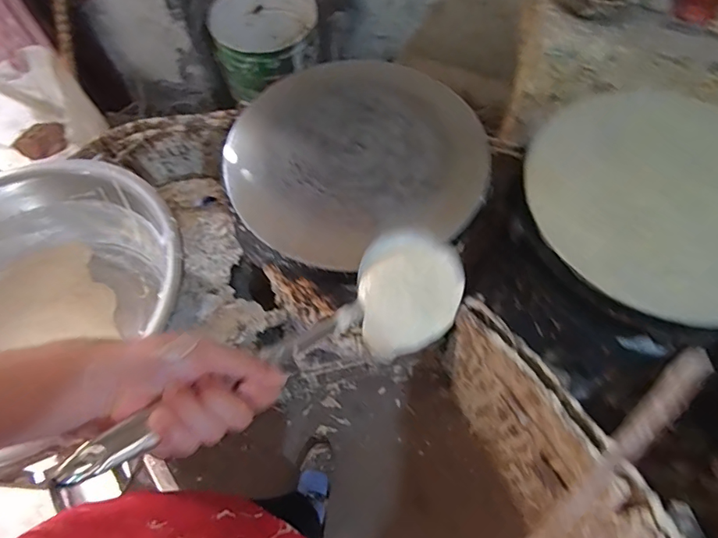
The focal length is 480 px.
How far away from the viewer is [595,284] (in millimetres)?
601

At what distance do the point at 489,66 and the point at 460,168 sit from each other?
123.0 centimetres

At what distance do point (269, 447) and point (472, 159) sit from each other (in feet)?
3.424

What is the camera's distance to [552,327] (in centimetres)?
77.2

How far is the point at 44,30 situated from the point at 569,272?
174.1 cm

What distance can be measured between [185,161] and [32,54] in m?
0.402

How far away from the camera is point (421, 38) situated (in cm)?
169.0

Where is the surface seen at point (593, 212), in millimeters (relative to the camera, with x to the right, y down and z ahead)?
(324, -78, 659)

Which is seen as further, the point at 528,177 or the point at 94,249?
the point at 94,249

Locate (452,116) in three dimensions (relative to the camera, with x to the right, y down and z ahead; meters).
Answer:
(0.136, -0.223, 0.698)

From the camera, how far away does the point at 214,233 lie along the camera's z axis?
960 millimetres

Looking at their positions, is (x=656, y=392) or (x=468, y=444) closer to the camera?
(x=656, y=392)

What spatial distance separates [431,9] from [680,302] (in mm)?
1362

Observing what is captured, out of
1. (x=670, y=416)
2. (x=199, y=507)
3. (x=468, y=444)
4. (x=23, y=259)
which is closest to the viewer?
(x=670, y=416)

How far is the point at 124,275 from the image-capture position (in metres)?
0.931

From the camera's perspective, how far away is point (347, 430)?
4.544 ft

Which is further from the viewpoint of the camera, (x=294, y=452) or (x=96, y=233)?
(x=294, y=452)

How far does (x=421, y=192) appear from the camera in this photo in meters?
0.669

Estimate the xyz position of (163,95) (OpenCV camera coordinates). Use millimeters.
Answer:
(-751, -667, 1834)

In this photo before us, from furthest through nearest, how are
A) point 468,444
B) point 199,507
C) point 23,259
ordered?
point 468,444
point 23,259
point 199,507

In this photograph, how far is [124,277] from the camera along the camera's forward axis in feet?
3.050

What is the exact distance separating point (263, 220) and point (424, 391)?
91.3cm

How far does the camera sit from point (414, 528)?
1227 millimetres
